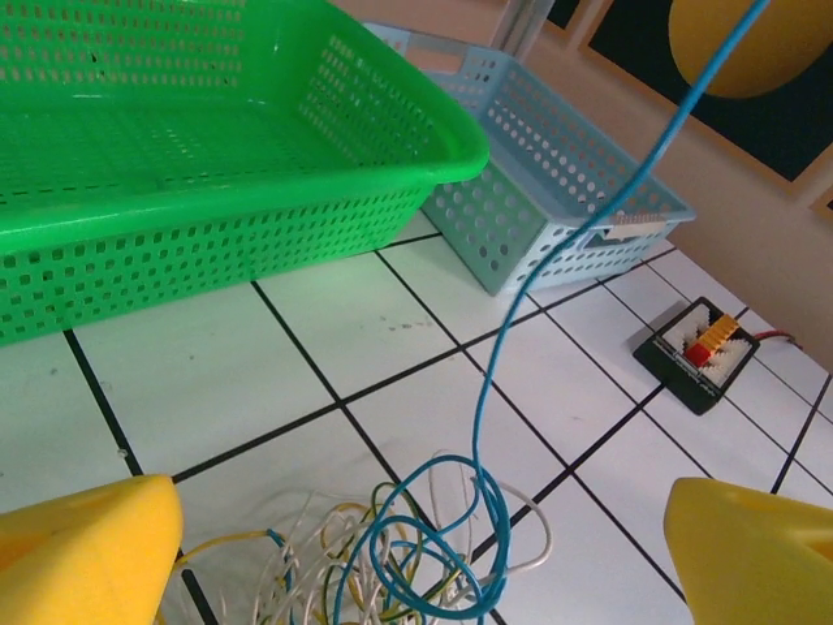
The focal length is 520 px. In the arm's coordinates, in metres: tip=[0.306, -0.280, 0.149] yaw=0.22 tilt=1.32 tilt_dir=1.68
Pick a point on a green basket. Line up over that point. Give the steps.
Green basket: pixel (198, 146)
Where the gripper would land: below the picture
Offset right in the picture ≈ -0.122 m
Offset up in the picture ≈ 0.314 m
Picture right, in the arm's axes = (cos(yaw), sin(yaw)) = (cos(0.22), sin(0.22)) = (0.976, 0.218)
Picture up, in the arm's axes = (-sin(yaw), cos(yaw)) = (-0.218, 0.976)
Move = offset right · picture right + offset up · picture up = -0.122 · (0.976, 0.218) + 0.314 · (-0.218, 0.976) = (-0.188, 0.280) m
New position = tip + move = (0.306, -0.280) + (-0.188, 0.280) = (0.118, 0.000) m
Distance to move = √((-0.188)² + 0.280²) = 0.337 m
Lined up before the move (within 0.02 m)? 0.337 ≥ 0.02, so no
